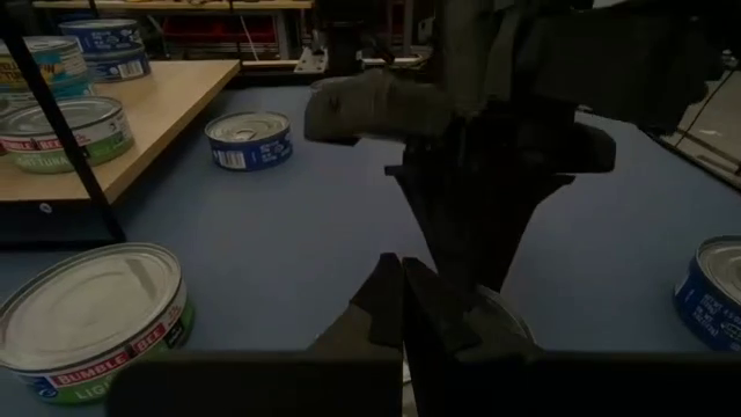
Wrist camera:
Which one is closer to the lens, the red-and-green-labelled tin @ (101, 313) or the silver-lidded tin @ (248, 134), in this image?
The red-and-green-labelled tin.
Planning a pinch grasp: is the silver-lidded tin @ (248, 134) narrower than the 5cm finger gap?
Nope.
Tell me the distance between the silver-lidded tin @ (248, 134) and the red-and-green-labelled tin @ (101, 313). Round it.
About 23cm.
